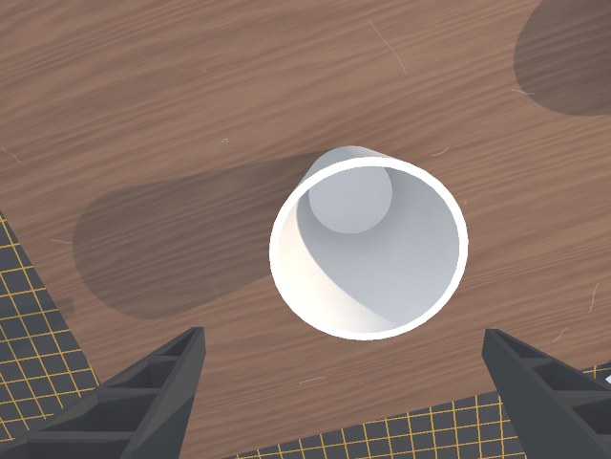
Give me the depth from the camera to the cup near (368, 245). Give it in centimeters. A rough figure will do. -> about 23cm
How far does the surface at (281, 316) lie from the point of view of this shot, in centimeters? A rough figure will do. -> about 27cm
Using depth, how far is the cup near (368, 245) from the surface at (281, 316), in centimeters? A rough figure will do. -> about 7cm
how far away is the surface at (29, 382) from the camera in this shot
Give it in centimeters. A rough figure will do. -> about 29cm
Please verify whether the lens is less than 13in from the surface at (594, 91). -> yes
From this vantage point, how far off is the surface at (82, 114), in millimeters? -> about 229mm
